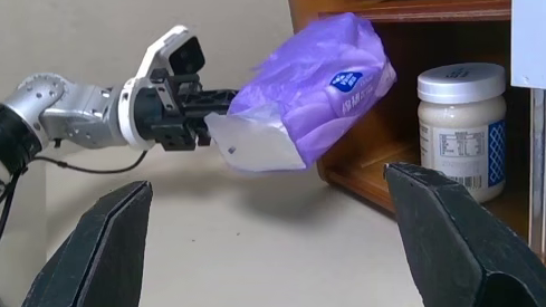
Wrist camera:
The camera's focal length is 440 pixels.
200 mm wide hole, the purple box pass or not yes
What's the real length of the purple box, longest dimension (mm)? 153
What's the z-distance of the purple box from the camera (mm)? 308
